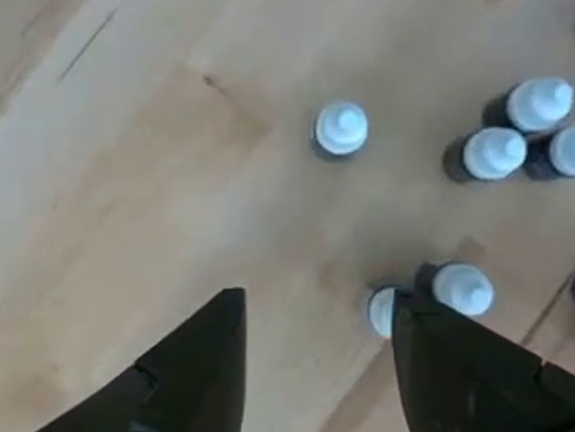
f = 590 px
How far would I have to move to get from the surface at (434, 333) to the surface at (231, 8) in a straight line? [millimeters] I get 186 millimeters.
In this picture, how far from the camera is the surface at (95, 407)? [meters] It's about 0.063 meters away.
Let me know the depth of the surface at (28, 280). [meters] Approximately 0.233 meters.
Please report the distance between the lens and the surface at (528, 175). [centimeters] Somewhere near 23.8 centimeters.
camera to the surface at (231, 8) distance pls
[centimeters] That's 23.7 centimeters.
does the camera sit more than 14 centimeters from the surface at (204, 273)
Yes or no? yes
